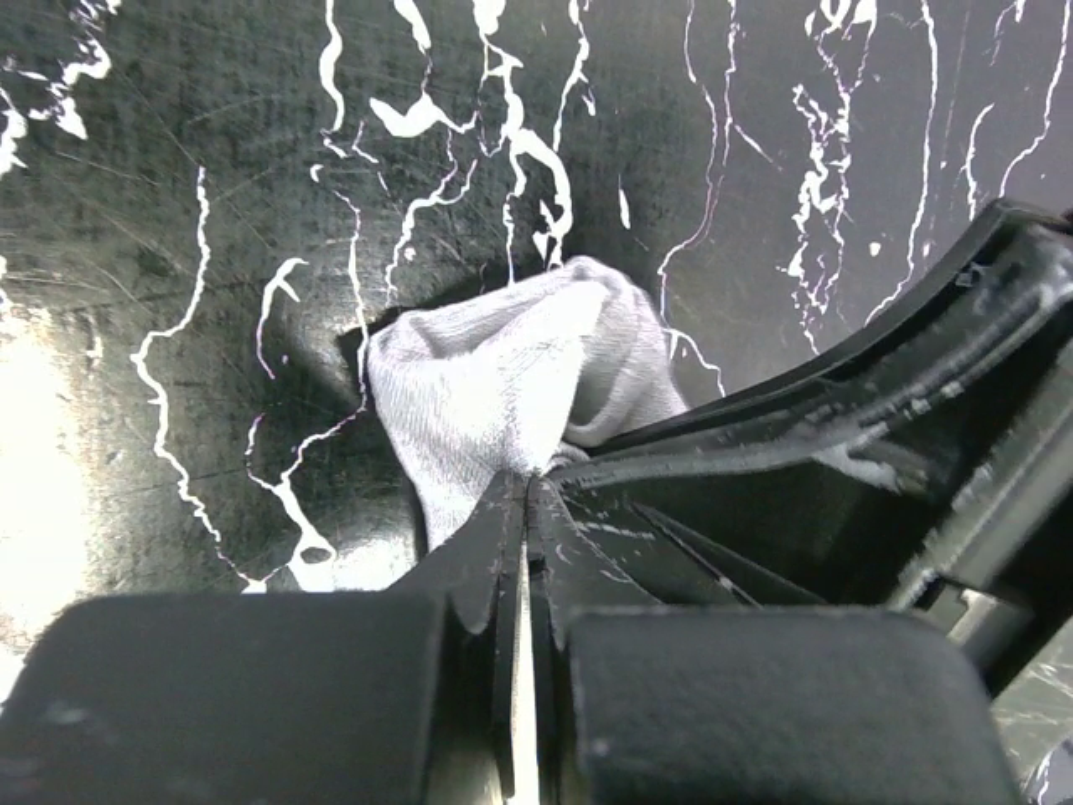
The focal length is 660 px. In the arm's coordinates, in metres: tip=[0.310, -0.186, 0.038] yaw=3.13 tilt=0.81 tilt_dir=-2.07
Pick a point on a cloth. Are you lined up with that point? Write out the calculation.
Cloth: pixel (505, 378)
Where the gripper would land if lowered straight down: (483, 463)
Gap right in the picture ≈ -0.005 m, after correcting for the viewing angle (in raw pixels, the point is right of the landing spot)
Gap up in the picture ≈ 0.026 m
Picture right, in the arm's axes = (cos(yaw), sin(yaw)) = (cos(3.13), sin(3.13)) = (-1.000, 0.012)
Picture up, in the arm's axes = (-sin(yaw), cos(yaw)) = (-0.012, -1.000)
Move = gap right * picture right + gap up * picture up = -0.005 * (-1.000, 0.012) + 0.026 * (-0.012, -1.000) = (0.005, -0.026) m
Goal = tip + move = (0.310, -0.186) + (0.005, -0.026) = (0.315, -0.212) m
Distance to move = sqrt(0.005^2 + (-0.026)^2) = 0.026 m
Lined up (within 0.02 m)? 0.026 >= 0.02, so no
